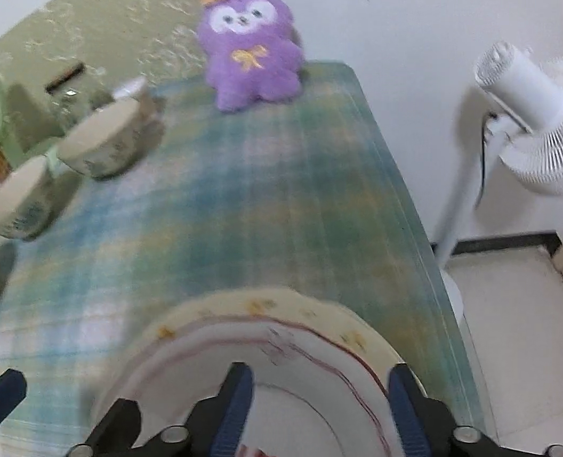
Input: Distance from camera: which is greater, the table seen at (226, 220) or point (177, 188)?
Output: point (177, 188)
Input: distance camera point (173, 210)
No need to be exact.
Output: 330mm
Input: Depth to point (288, 293), please. No need to be exact.
Output: 199mm
Input: So is the white fan seen at (545, 119) further from the camera than 800mm, would you say?
Output: no
